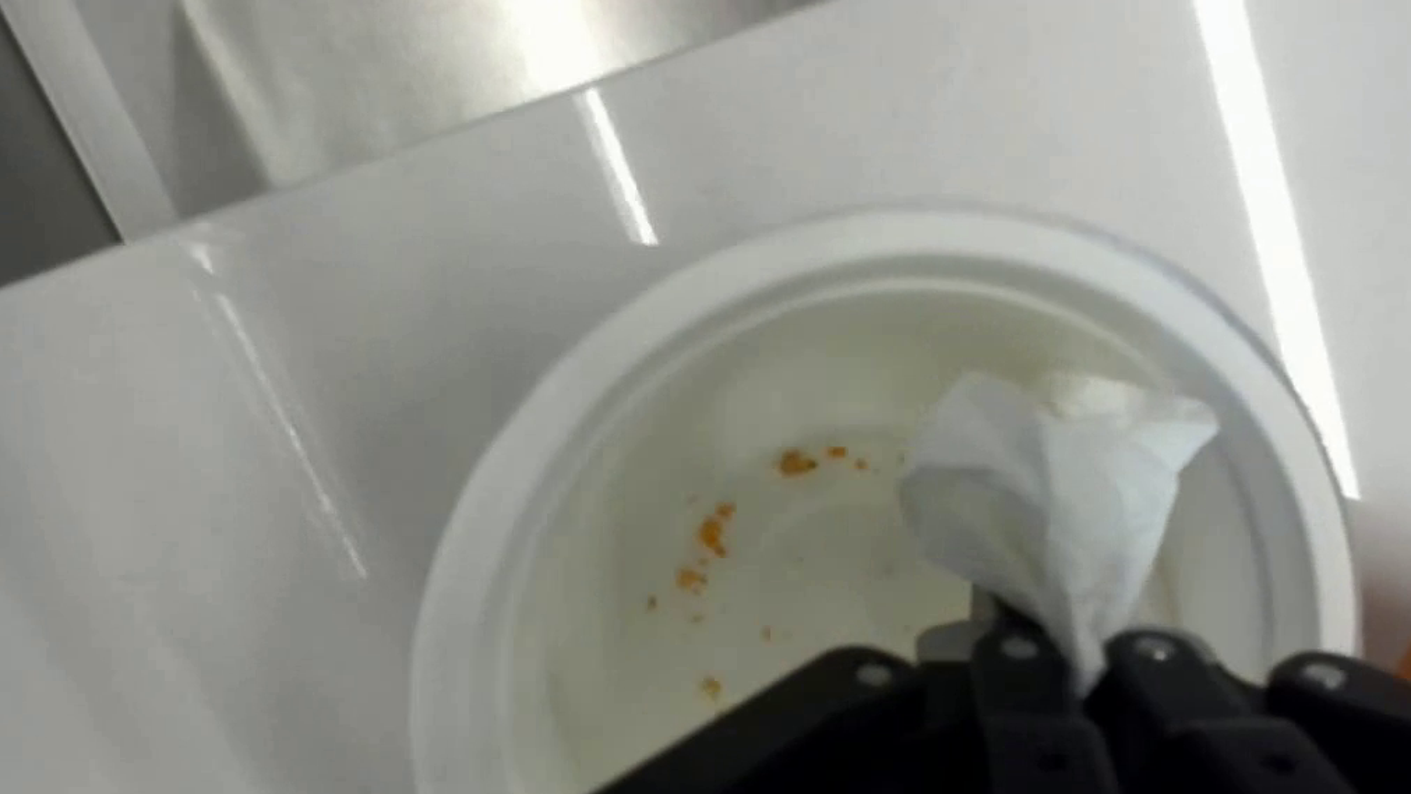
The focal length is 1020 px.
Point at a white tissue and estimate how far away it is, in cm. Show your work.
Position in the image: (1040, 479)
Edges: (912, 445), (1156, 554)
Apparent span = √((1156 - 912)² + (554 - 445)²) = 267 px
Real span ≈ 3.8 cm
Depth = focal length × real span / apparent span = 1020 × 3.8 / 267 = 14.5 cm
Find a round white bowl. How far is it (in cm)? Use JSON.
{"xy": [792, 350], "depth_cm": 20.1}
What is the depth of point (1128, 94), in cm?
21.1
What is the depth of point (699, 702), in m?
0.22
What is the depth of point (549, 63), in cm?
34.3
